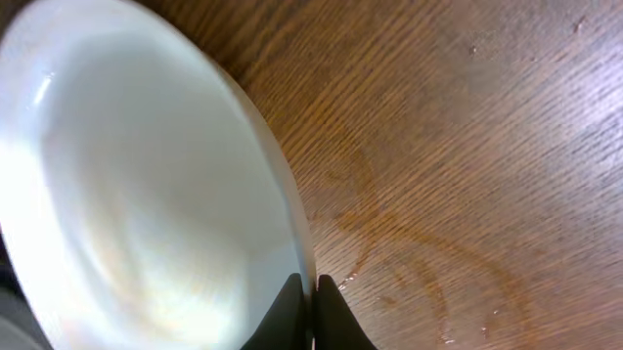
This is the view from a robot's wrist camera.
Prompt: Answer this for the image: pixel (168, 227) closer to the camera than pixel (423, 281)? Yes or no?
Response: yes

Prompt: Is pixel (589, 328) more in the foreground than pixel (209, 128)? Yes or no?
Response: no

Prompt: the depth at pixel (190, 77) in cm?
Response: 11.3 centimeters

Prompt: How far off is pixel (209, 128) from pixel (365, 104) in cm?
Response: 6.0 centimeters

